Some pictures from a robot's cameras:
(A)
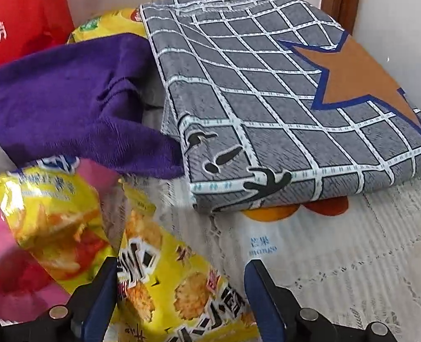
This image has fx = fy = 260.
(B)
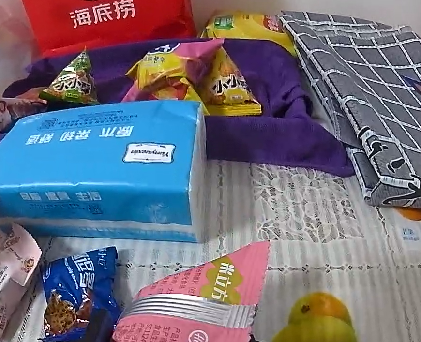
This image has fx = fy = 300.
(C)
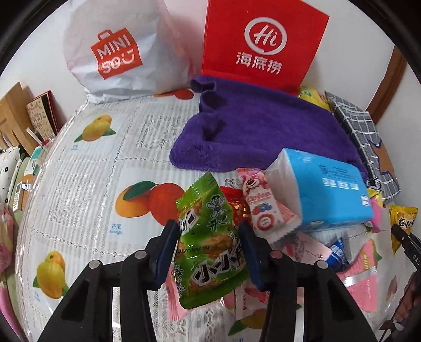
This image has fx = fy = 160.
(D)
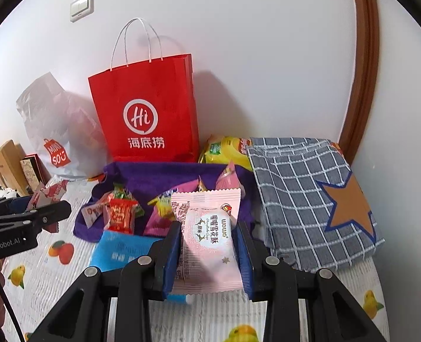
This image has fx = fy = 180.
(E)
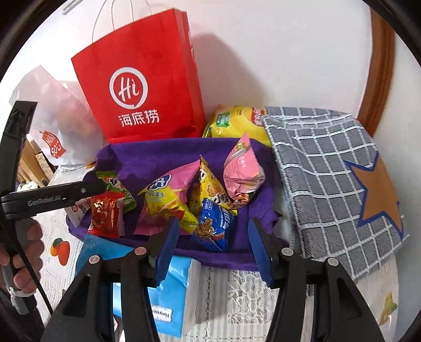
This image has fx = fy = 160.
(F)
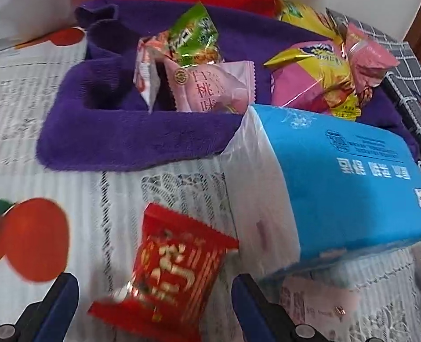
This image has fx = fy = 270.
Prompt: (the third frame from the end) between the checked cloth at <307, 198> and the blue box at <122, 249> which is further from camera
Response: The checked cloth.

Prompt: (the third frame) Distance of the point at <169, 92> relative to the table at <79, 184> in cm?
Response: About 25 centimetres apart.

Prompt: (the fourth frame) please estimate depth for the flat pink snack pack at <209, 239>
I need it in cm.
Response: I'd say 10 centimetres.

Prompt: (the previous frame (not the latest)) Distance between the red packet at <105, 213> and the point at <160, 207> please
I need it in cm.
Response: ~9 centimetres

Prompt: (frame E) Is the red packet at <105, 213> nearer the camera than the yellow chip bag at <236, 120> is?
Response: Yes.

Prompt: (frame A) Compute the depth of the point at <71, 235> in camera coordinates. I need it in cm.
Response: It's 9 centimetres away.

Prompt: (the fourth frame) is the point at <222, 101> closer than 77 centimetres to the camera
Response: Yes.

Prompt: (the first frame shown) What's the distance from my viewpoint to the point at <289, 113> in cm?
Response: The point at <289, 113> sits about 18 centimetres away.

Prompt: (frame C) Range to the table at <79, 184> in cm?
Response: Close to 17 centimetres.

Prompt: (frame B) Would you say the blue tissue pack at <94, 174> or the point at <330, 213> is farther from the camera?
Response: The point at <330, 213>, I'd say.

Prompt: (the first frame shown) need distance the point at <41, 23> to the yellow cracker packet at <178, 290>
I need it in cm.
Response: Estimated: 35 centimetres.

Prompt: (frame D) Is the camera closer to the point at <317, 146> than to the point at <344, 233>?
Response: No.

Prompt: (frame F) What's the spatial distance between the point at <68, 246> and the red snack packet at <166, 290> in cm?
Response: Roughly 6 centimetres in a straight line.

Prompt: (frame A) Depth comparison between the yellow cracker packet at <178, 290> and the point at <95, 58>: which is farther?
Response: Probably the point at <95, 58>.

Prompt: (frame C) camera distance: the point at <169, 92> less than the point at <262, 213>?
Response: No.

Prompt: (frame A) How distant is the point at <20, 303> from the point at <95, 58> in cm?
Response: roughly 28 centimetres

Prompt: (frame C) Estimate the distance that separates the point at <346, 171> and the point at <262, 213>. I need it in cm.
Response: I'd say 15 centimetres.

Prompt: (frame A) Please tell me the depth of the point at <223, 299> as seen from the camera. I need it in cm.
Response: It's 9 centimetres away.

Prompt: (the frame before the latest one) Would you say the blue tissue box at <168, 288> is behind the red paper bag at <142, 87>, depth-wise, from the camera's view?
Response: No.

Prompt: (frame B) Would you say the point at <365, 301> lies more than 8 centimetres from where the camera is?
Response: Yes.

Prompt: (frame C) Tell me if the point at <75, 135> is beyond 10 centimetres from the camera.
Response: Yes.

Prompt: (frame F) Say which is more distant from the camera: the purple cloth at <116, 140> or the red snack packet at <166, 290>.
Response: Probably the purple cloth.

